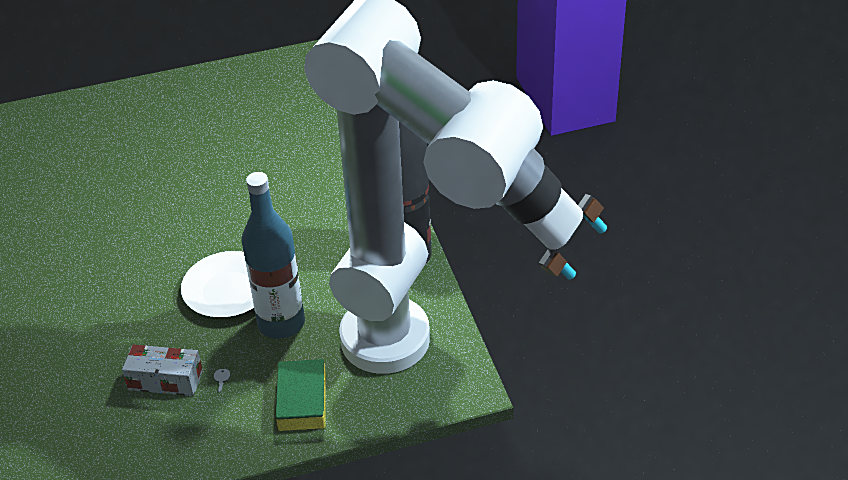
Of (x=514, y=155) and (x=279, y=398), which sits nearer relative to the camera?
(x=514, y=155)

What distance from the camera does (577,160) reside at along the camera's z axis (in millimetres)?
3284

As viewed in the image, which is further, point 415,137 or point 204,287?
point 204,287

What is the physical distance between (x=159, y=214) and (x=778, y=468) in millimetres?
1344

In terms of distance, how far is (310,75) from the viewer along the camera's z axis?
156.9cm

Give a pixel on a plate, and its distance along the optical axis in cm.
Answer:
(218, 285), 206.3 cm

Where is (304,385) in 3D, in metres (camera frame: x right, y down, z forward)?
(-0.177, 0.215, 1.867)

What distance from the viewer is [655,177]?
322.6 cm

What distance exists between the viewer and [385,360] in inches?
74.71

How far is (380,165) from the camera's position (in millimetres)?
1667

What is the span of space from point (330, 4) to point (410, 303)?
6.744 feet

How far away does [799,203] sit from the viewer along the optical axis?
3.137m

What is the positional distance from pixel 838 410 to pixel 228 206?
137.3cm

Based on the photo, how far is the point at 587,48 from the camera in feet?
10.461

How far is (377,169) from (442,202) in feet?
4.990

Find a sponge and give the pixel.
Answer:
[301, 395]

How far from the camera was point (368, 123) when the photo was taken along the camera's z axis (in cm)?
161.2

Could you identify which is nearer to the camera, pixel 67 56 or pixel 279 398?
pixel 279 398

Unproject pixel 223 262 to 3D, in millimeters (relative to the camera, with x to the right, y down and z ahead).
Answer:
(-332, 37, 2089)
